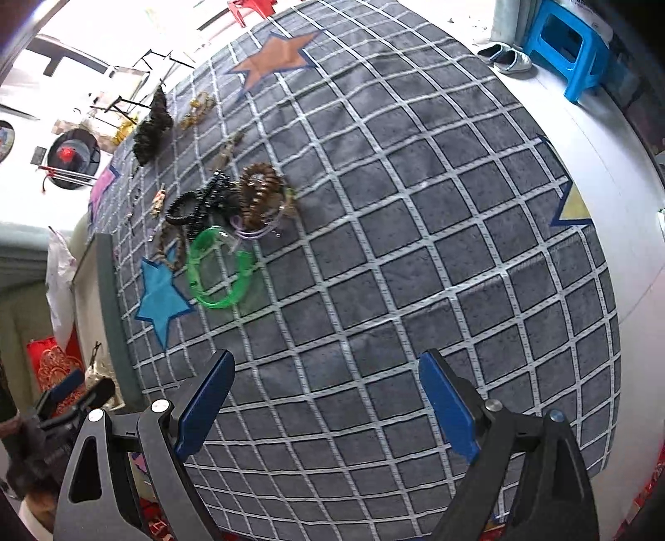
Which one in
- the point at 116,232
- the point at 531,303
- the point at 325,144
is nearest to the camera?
the point at 531,303

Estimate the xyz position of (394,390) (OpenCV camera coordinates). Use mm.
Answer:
(51, 79, 175)

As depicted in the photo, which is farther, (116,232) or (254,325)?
(116,232)

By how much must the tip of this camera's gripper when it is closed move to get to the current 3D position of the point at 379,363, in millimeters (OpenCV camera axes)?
(38, 22, 51)

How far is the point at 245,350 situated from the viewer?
0.219m

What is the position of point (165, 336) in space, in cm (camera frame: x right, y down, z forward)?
(-19.5, 6.3, 26.2)

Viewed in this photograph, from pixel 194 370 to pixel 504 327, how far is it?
293mm

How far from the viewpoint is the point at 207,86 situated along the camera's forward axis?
0.894 feet

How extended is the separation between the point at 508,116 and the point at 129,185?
0.531 metres

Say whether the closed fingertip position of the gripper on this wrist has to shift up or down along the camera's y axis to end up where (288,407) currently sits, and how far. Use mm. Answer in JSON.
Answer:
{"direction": "down", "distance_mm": 70}

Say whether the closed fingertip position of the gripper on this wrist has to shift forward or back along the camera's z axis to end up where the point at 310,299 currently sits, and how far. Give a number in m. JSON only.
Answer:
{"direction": "forward", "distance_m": 0.070}

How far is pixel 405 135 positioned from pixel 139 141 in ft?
1.176

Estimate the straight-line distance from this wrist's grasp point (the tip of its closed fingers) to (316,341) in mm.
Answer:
68

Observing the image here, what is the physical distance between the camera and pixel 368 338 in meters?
0.183

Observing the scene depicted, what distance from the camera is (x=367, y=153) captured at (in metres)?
0.188

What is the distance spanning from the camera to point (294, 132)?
8.31 inches

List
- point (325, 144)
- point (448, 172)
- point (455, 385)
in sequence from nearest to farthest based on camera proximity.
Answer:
point (455, 385) < point (448, 172) < point (325, 144)

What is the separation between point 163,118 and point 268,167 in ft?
0.810

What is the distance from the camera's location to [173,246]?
0.852ft

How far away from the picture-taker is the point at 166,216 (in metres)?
0.251

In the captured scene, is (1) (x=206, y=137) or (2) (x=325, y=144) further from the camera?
(1) (x=206, y=137)

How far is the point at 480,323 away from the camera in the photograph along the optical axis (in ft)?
0.513

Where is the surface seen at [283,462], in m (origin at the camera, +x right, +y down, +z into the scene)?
(-0.041, 0.174, 0.203)

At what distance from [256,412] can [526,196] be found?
298 millimetres

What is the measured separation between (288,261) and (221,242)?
79 mm

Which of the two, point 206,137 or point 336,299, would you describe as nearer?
point 336,299

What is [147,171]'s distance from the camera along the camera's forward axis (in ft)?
0.986
